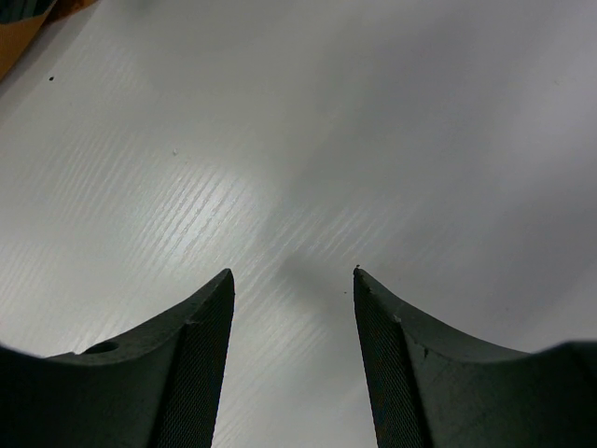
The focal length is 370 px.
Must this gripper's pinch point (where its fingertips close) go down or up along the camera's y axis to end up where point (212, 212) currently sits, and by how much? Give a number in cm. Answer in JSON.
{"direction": "up", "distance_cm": 2.7}

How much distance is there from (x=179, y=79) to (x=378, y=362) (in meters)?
0.158

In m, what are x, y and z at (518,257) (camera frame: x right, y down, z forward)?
(0.097, 0.014, 0.158)

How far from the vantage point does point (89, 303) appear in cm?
20.5

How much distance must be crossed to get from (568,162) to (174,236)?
0.604 feet

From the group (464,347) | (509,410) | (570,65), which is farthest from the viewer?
(570,65)

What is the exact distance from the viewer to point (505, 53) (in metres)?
0.151

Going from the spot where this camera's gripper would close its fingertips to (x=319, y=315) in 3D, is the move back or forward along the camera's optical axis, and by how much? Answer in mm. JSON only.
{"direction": "forward", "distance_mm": 30}

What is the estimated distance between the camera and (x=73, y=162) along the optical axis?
0.197 metres

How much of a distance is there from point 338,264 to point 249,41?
11.4cm

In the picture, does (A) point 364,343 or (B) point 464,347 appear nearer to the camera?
(B) point 464,347

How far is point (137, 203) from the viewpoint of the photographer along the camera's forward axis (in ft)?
0.630

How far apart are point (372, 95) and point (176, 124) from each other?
9.7 cm

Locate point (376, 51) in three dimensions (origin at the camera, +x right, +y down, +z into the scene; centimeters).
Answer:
(3.5, -7.7, 16.1)

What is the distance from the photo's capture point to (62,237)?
0.204 metres

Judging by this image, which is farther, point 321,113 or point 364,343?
point 321,113

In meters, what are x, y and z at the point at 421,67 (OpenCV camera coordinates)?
(0.054, -0.069, 0.158)

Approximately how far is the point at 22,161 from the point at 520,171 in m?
0.255

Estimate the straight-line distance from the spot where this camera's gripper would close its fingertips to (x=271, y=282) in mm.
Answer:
35

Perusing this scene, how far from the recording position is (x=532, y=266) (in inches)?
6.21

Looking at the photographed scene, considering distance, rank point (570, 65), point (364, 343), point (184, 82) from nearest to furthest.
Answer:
point (364, 343)
point (570, 65)
point (184, 82)

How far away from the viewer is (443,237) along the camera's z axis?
16.4 centimetres

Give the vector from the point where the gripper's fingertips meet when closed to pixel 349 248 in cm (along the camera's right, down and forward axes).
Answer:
(2.7, -1.0, 2.4)

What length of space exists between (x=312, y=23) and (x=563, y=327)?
175mm

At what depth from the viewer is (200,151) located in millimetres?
182

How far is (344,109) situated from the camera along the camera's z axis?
166mm

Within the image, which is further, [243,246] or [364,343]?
[243,246]
